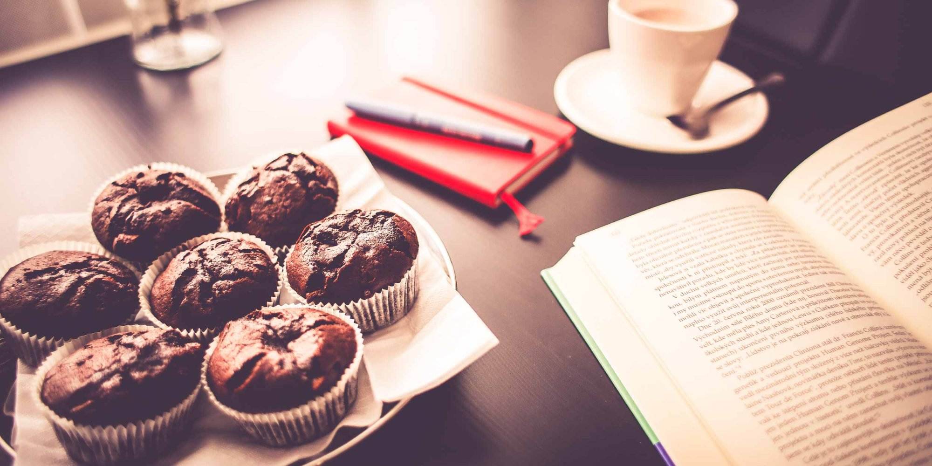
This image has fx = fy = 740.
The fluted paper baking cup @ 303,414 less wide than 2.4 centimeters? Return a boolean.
False
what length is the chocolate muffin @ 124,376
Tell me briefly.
I'd put the chocolate muffin @ 124,376 at 7.0 centimeters.
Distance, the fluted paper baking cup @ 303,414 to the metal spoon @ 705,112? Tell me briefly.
About 33.2 centimeters, straight-line.
